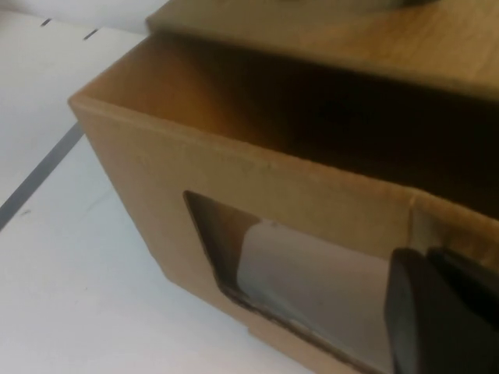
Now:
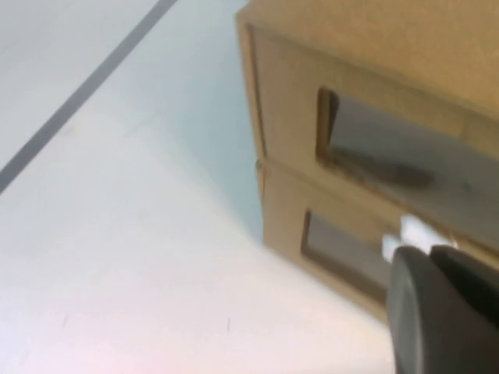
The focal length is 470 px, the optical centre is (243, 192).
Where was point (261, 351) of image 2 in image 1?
out of view
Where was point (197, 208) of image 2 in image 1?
[161, 293]
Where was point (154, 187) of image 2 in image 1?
[109, 272]
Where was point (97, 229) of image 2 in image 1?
[38, 334]
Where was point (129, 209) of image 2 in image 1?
[79, 303]
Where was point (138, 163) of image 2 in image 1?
[91, 245]
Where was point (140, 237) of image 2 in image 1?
[91, 338]
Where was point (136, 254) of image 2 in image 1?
[85, 362]
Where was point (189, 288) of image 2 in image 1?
out of view
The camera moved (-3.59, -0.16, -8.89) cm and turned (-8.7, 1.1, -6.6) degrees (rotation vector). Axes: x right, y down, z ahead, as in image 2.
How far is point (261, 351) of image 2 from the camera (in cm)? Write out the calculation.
In image 1: out of view, so can't triangulate
Depth by eye ≈ 40.4 cm
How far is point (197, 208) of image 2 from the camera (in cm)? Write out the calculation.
In image 1: (161, 293)
Lens distortion: small
Corrected for the turn = (161, 293) rotated by (8.7, -1.1, 6.6) degrees = (146, 210)
Disparity in x = 146 - 197 = -51 px
Pixels from centre = 146 - 243 = -97 px
Depth = (focal length * move right - pixels from centre * move ahead) / disparity = (470 * (-3.59) - (-97) * (-8.89)) / (-51) = (-1687.3 - 862.33) / (-51) = -2549.63 / (-51) = 50.0 cm
